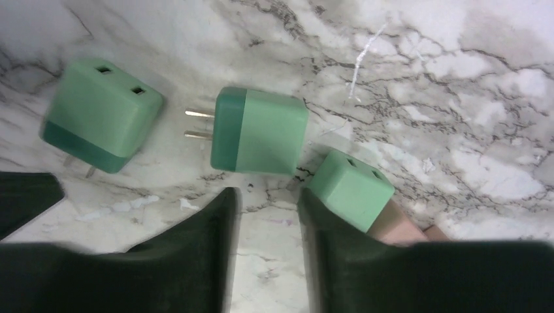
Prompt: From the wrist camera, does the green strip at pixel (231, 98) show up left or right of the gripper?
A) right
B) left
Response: B

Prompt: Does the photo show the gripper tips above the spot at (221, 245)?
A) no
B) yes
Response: B

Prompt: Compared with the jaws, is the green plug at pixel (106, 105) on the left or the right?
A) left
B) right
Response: A

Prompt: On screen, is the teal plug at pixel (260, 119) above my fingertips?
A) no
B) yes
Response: B

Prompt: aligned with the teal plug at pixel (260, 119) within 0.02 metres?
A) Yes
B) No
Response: B

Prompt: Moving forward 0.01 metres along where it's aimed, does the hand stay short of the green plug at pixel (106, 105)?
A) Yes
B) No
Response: A

